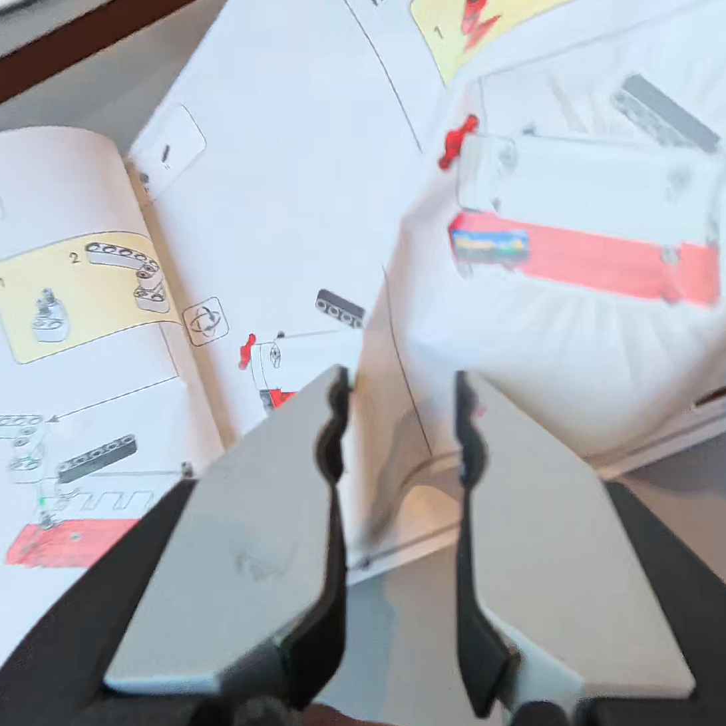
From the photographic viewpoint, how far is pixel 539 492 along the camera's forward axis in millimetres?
87

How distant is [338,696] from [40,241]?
0.198 meters

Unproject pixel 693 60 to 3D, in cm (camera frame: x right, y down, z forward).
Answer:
(7.2, -6.4, 12.0)

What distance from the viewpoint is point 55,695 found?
6.0cm

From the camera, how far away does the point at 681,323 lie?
0.399ft

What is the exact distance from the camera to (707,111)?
0.389ft

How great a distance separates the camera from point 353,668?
19.1cm

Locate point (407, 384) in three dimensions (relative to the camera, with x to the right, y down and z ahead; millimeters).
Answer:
(14, 8, 156)

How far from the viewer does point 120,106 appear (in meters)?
0.259

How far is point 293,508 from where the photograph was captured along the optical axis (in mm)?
87

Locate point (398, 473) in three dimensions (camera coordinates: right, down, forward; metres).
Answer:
(0.012, 0.037, 0.166)

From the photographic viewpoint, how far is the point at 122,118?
0.844ft

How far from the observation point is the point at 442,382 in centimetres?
15.0
